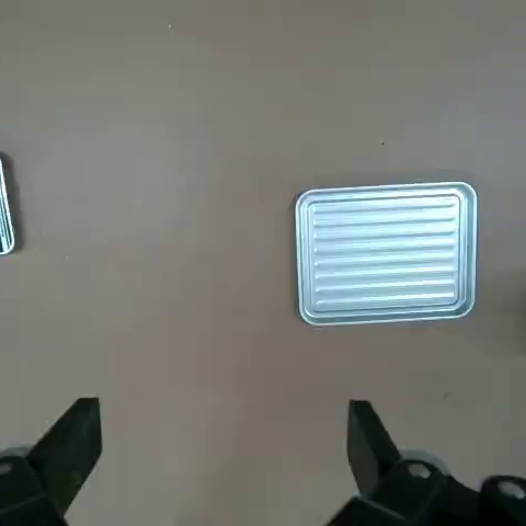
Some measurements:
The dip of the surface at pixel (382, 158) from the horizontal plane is 0°.
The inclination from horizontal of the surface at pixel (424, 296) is 1°.
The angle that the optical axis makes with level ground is 82°.
